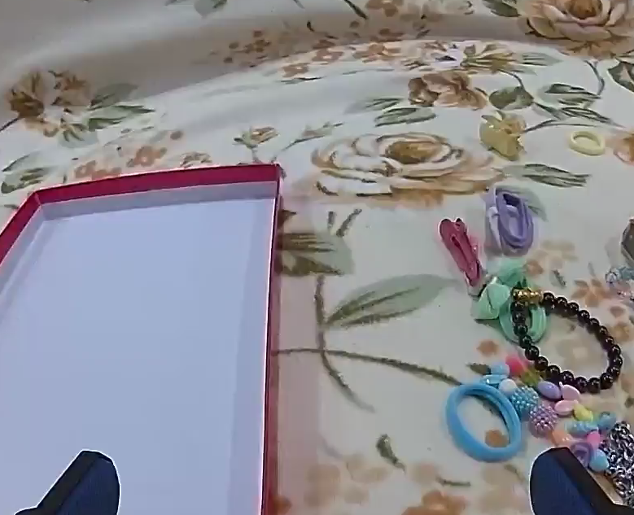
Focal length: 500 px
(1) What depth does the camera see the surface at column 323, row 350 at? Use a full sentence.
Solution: The z-distance from the camera to the surface at column 323, row 350 is 259 millimeters.
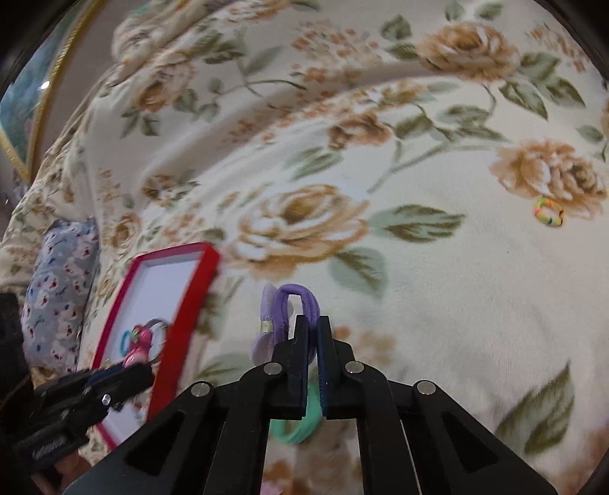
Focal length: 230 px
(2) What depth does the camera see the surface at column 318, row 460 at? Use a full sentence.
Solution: The z-distance from the camera to the surface at column 318, row 460 is 103 millimeters.
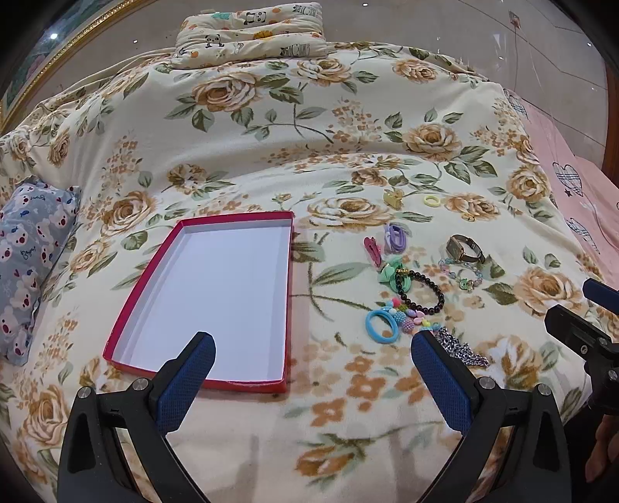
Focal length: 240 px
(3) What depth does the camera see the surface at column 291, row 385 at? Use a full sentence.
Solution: The z-distance from the camera to the surface at column 291, row 385 is 195 millimeters.
